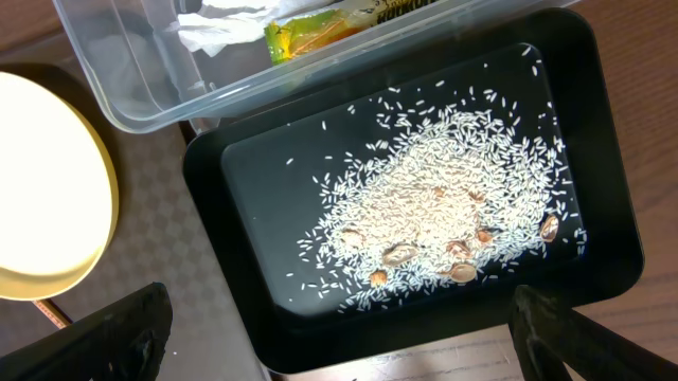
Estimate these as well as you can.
1. In the end effector frame, what up/down move lines me up with the black tray seen at (304, 339)?
162 millimetres down
2. Distance from the jaw tips to the black tray seen at (304, 339) along the approach axis?
approximately 136 millimetres
